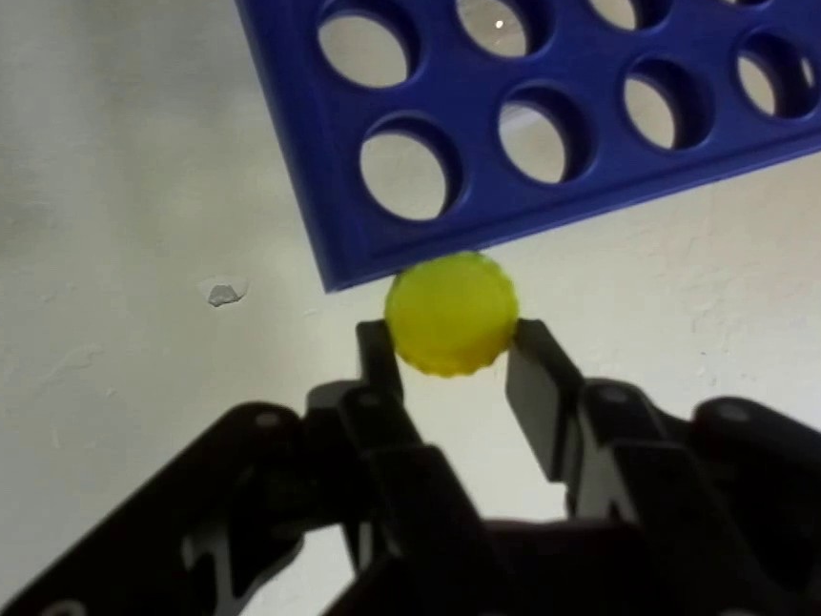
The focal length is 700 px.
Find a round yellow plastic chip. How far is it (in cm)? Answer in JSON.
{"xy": [449, 307], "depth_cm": 15.9}
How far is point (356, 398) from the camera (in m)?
0.12
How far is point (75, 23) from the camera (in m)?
0.30
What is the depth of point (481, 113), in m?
0.16
